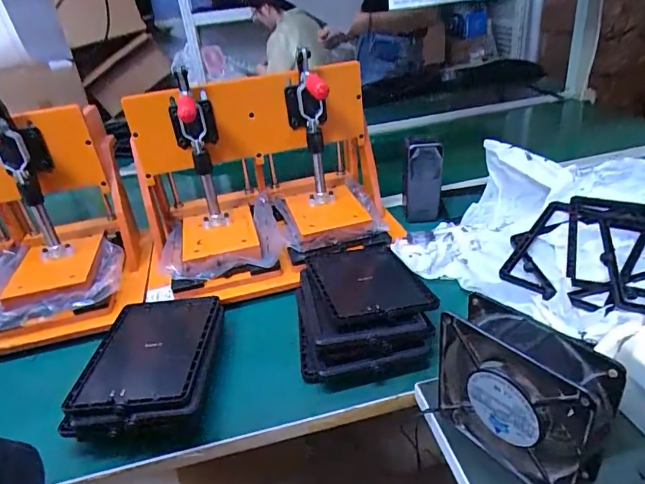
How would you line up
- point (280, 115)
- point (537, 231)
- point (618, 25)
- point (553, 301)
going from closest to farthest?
point (553, 301)
point (537, 231)
point (280, 115)
point (618, 25)

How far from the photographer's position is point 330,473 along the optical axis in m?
1.14

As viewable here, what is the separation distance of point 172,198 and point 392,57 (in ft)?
3.31

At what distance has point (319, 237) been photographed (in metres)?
0.63

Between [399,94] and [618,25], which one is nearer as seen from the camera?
[399,94]

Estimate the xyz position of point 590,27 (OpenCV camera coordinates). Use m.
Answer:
(0.636, -0.509, 1.090)

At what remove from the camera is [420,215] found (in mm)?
768

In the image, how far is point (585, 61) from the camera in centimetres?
114.2

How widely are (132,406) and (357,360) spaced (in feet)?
0.70

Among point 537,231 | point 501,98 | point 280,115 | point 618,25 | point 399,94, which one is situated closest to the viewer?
point 537,231

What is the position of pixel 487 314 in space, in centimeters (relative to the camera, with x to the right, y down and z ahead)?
(12.9, 5.7, 36.0)

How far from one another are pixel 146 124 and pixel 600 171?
0.59 meters

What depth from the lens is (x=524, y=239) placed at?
22.81 inches

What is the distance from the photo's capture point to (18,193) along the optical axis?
593 millimetres

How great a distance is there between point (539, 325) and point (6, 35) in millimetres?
709

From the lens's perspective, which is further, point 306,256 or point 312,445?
point 312,445

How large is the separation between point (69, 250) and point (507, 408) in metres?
0.59

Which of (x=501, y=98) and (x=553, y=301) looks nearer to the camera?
(x=553, y=301)

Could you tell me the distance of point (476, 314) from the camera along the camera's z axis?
1.197 ft

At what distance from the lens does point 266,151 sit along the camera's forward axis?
69.7 cm

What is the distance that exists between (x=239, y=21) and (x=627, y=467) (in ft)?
8.34

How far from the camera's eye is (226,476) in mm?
1149

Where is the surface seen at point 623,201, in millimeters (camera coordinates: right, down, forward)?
(384, -51, 584)
